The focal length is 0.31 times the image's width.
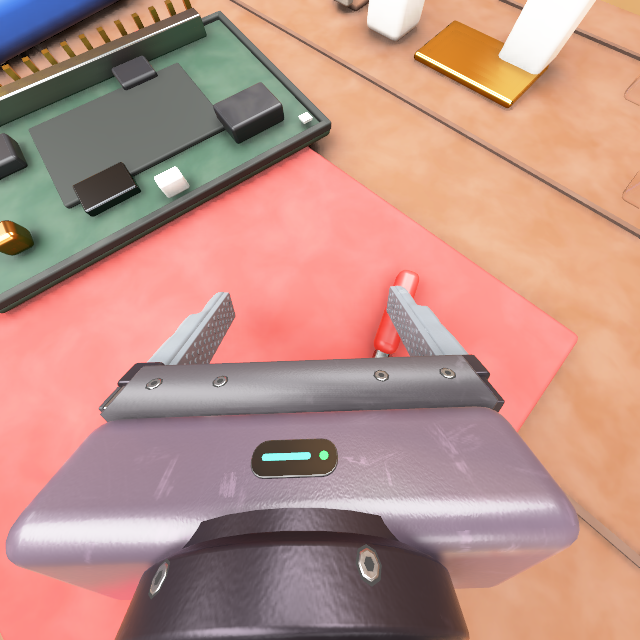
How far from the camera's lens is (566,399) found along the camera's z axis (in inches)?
7.21

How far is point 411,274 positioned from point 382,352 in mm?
66

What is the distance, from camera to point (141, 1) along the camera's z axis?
0.342 meters

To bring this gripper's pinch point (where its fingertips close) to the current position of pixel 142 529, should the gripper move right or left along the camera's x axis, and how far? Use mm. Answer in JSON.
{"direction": "left", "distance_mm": 26}

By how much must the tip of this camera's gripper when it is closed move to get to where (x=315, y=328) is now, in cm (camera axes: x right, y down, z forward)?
(0.3, 2.0, 2.5)

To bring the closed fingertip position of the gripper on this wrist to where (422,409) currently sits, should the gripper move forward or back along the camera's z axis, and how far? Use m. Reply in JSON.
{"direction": "back", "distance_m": 0.102}

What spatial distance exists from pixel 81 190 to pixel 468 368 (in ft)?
1.076

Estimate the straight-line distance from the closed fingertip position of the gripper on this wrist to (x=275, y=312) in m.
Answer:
0.043

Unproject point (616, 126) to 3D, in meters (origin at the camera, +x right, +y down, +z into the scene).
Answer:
(0.337, -0.220, 0.258)

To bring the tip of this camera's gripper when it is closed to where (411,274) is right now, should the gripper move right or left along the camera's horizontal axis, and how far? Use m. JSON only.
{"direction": "right", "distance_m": 0.080}

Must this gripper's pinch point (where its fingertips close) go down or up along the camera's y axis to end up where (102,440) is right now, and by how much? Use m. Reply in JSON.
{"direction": "down", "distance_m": 0.043}

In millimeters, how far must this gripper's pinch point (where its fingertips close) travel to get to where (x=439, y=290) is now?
115

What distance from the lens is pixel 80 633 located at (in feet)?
0.460

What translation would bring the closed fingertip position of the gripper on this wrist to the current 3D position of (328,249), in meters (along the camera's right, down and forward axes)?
(0.015, -0.051, 0.045)

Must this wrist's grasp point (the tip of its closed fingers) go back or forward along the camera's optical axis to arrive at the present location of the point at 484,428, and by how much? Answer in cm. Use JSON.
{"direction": "back", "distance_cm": 10.8}

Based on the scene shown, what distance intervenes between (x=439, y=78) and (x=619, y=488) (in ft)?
1.469

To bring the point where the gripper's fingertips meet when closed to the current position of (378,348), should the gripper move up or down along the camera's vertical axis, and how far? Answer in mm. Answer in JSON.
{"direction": "down", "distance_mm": 35}

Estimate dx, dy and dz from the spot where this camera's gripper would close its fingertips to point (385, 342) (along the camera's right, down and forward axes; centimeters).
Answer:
(5.5, 3.0, 0.3)

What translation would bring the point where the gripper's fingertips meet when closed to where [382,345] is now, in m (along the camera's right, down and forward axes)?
(0.053, 0.032, 0.004)

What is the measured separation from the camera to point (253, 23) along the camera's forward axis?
0.322 metres
